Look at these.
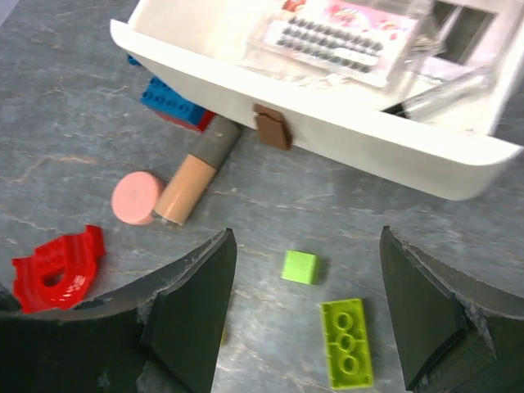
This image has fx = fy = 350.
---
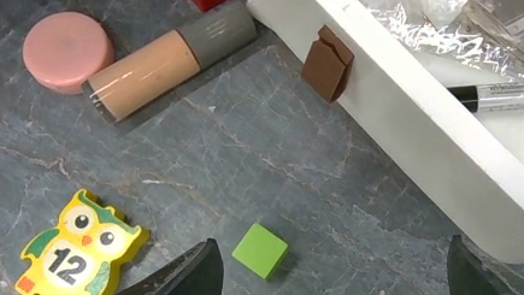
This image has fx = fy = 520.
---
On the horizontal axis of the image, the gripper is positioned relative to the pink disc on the right.
